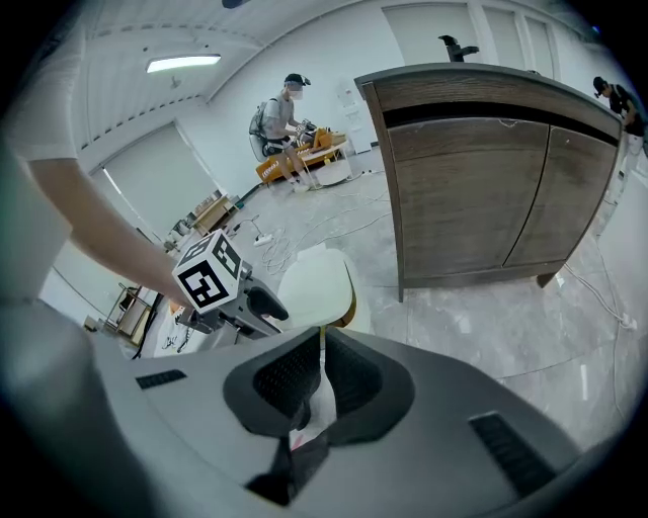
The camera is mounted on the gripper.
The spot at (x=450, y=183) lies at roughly twenty-four centimetres from the camera.
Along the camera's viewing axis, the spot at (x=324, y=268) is forty centimetres out.
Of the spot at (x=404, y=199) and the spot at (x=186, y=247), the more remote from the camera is the spot at (x=186, y=247).
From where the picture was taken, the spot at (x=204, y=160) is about two hundred sixty-three centimetres away.
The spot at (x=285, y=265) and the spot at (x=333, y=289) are eighty-six centimetres apart.
